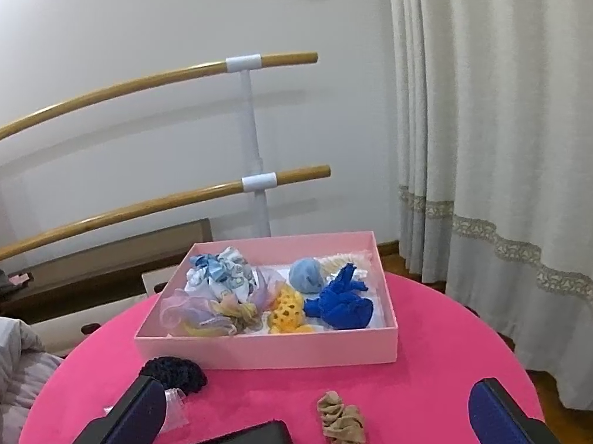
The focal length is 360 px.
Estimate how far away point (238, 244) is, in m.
0.57
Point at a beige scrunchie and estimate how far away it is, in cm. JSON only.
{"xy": [343, 421], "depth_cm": 27.9}
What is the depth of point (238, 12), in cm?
123.8
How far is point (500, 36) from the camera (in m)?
0.86
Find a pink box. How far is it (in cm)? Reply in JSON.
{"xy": [260, 351], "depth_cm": 36.6}
